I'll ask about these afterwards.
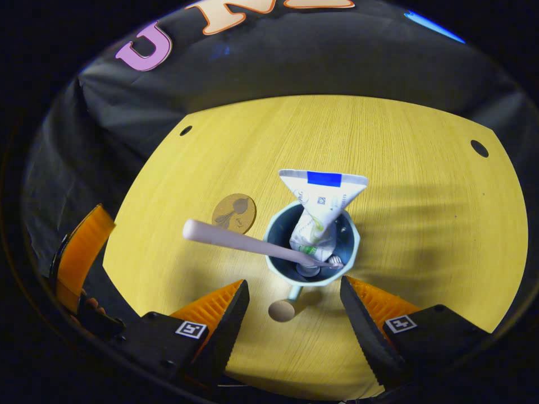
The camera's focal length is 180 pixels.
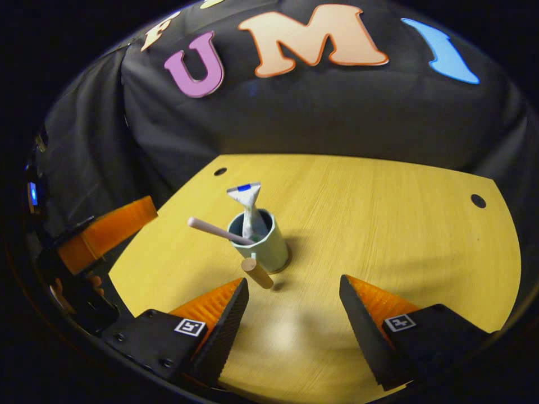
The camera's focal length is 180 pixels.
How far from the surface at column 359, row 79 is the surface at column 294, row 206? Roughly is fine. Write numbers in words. forty-seven centimetres
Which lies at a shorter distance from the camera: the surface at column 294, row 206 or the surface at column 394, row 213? the surface at column 394, row 213
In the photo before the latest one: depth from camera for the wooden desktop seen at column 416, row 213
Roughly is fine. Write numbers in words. nineteen centimetres
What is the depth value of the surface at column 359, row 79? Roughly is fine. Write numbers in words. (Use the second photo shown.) thirty-five centimetres
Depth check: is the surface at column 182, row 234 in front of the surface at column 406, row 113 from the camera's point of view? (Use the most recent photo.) no
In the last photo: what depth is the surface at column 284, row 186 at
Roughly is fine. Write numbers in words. fifty-six centimetres
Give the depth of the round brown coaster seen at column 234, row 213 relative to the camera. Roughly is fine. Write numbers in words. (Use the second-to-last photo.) thirty centimetres
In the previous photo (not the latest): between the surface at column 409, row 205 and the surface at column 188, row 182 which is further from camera the surface at column 188, row 182
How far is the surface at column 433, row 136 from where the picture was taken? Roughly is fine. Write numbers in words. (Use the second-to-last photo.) twenty-three centimetres
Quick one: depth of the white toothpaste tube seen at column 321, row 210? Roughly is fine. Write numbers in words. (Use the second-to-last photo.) eleven centimetres
